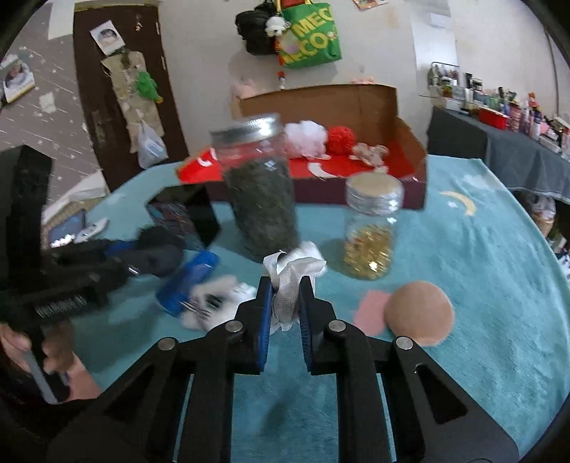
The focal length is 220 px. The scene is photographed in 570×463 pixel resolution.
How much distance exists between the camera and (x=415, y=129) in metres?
1.07

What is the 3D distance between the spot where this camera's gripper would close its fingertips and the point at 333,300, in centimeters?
5.4

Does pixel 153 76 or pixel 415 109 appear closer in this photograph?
pixel 415 109

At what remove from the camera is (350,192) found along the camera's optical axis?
0.14 metres

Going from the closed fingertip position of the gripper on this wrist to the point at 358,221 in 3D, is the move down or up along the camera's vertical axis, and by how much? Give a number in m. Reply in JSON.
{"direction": "up", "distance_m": 0.040}

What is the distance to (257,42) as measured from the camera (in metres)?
0.90

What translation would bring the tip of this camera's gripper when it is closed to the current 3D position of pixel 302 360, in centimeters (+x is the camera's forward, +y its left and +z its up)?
(-0.4, -1.1, -5.1)

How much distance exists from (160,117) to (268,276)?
177.2 centimetres

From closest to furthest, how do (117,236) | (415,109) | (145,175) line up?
(117,236), (145,175), (415,109)

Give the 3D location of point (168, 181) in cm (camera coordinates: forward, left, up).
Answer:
(49.0, 28.8, 11.5)

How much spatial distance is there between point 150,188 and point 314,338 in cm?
55.1

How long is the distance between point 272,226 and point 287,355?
0.10m

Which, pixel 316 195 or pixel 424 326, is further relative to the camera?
pixel 316 195

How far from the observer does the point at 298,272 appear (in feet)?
0.40

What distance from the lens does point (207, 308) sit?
0.526ft

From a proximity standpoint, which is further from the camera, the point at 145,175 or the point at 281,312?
the point at 145,175

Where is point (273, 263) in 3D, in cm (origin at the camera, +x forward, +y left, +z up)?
(13.0, 0.6, -2.1)

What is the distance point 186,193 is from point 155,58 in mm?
1807

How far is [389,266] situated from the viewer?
0.17 metres

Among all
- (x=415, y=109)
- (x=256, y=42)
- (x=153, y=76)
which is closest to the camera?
(x=256, y=42)

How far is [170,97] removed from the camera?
1.39 m

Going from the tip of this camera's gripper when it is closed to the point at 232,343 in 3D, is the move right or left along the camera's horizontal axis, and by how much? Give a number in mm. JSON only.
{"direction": "left", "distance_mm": 20}

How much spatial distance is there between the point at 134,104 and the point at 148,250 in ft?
5.10

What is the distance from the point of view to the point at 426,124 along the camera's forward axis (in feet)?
3.34

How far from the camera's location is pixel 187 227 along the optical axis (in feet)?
0.72

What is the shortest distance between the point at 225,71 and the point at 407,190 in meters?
1.53

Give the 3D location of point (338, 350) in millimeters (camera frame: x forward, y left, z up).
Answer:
(69, -20, -44)
